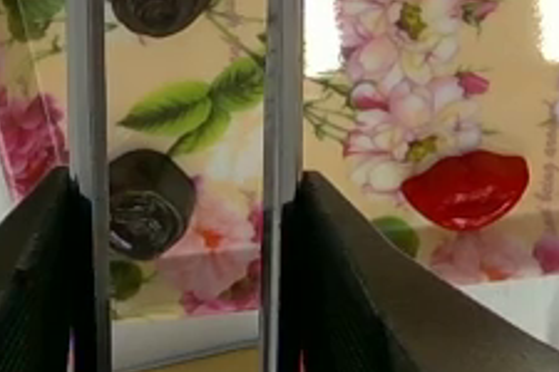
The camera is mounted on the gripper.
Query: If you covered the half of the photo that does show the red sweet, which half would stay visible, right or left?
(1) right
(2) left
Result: (2) left
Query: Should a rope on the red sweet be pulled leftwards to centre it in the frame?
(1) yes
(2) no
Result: (1) yes
